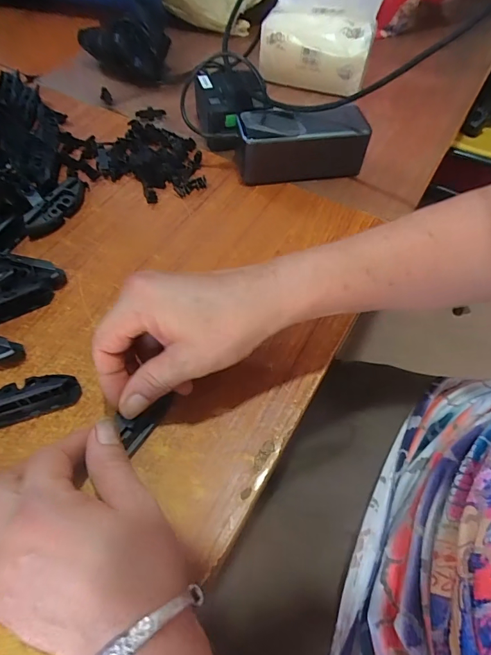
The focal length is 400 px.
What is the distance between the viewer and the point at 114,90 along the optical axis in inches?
20.54

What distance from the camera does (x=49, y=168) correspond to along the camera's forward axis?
1.333 feet

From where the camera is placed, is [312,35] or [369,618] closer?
[369,618]

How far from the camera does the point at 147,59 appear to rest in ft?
1.660

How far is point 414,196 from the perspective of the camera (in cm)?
41.4

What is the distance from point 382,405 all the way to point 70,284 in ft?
1.025

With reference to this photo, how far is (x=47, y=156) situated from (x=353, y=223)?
319 millimetres

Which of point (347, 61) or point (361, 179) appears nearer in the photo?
point (361, 179)

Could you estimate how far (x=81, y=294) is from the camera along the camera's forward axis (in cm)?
34.1

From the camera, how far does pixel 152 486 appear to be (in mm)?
259

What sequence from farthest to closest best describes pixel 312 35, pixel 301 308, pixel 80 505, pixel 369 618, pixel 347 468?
pixel 312 35
pixel 347 468
pixel 369 618
pixel 301 308
pixel 80 505

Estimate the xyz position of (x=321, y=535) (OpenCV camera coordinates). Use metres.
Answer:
(0.068, 0.186, 0.356)

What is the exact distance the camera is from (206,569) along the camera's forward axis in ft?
0.769

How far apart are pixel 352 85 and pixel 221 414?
0.445 m

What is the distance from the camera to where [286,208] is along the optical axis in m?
0.401

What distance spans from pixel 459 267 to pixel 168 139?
0.337 m

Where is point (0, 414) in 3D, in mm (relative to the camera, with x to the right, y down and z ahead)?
(-169, 60, 278)

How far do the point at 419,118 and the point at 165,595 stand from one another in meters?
0.556

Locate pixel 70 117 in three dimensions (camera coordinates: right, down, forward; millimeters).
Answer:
(-211, -252, 483)

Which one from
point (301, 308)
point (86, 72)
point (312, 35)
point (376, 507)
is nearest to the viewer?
point (301, 308)

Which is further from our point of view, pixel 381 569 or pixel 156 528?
pixel 381 569

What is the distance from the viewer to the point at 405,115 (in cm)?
49.4

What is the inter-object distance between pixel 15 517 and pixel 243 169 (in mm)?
381
